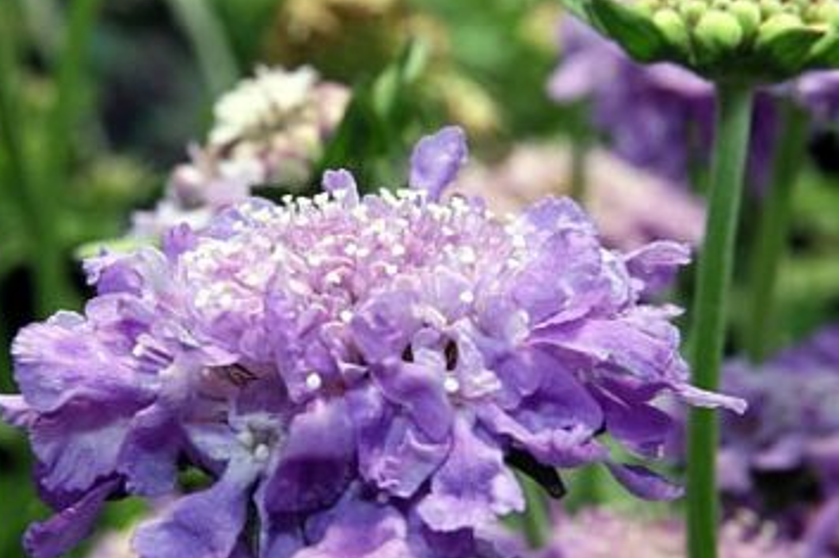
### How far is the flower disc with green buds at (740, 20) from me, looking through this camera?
0.320 meters.

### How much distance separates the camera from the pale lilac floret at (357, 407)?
0.274 meters.

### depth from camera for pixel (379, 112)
0.359 meters.

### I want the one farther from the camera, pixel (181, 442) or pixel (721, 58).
Pixel (721, 58).

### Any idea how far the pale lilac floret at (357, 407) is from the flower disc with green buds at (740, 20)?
0.065 meters.

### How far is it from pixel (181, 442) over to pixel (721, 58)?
0.070 meters.

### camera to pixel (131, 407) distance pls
0.281 meters.

